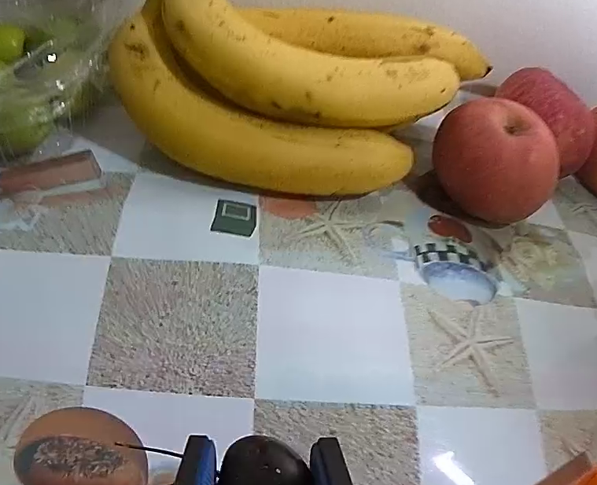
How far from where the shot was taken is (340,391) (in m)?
0.19

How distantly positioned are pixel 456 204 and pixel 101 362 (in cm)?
21.3

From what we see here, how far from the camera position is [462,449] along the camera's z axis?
180 mm

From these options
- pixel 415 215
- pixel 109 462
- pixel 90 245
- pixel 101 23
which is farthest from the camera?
pixel 101 23

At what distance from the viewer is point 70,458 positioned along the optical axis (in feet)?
0.50

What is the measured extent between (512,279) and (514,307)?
1.9 cm

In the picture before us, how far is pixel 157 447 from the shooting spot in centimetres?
16.0

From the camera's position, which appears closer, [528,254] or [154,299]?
[154,299]

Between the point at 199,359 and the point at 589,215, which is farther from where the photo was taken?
the point at 589,215

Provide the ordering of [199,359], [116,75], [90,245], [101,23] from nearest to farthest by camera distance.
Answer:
[199,359], [90,245], [116,75], [101,23]

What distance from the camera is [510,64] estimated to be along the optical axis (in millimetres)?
342

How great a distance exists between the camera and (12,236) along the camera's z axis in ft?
0.67

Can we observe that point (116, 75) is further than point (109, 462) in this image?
Yes

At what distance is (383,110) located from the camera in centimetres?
23.4

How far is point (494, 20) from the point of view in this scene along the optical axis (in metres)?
0.32

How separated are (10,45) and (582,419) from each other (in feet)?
1.34

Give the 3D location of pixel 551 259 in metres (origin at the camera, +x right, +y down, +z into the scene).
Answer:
(0.153, 0.005, 0.264)

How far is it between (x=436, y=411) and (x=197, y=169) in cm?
16.3

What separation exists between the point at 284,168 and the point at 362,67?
0.213 ft

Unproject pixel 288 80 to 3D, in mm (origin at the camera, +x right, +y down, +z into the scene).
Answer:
(-4, -77, 220)

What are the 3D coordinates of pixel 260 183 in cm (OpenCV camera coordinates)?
(-1.9, -3.0, 24.1)

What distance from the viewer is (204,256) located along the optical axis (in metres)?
0.22

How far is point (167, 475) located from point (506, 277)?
19.6 cm
